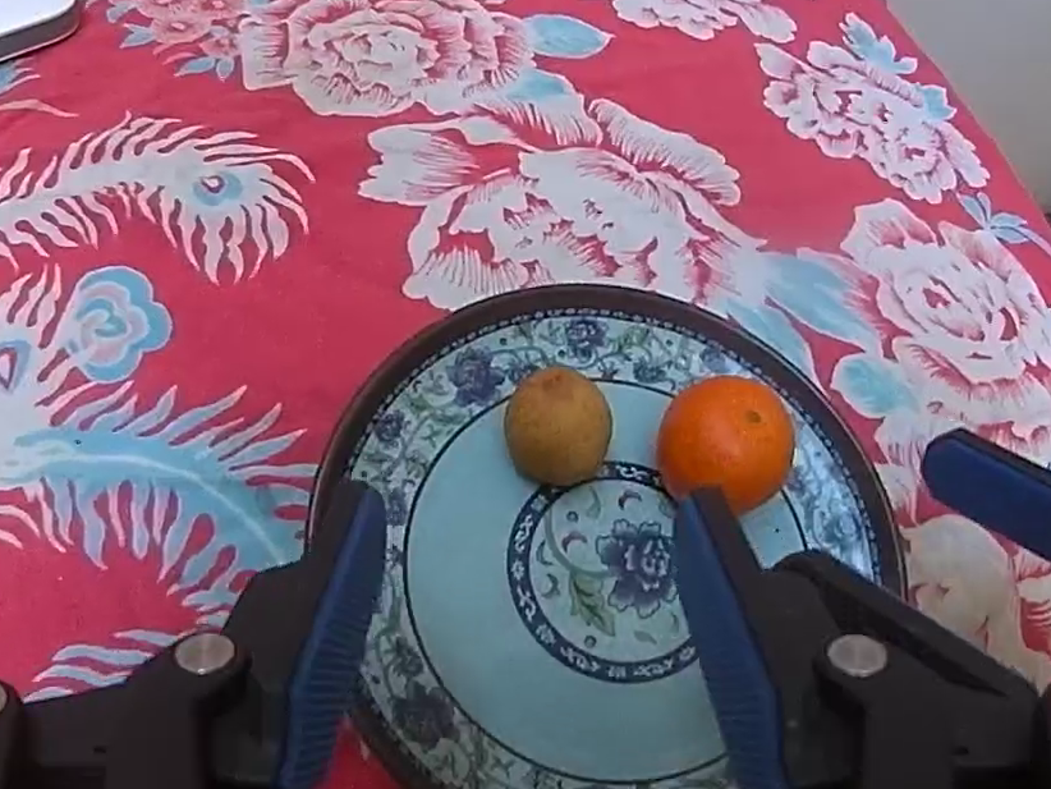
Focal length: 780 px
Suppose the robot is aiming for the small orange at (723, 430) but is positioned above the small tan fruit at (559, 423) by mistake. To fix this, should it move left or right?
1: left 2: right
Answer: 2: right
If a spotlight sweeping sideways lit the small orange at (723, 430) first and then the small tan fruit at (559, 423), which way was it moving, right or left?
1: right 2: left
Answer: 2: left
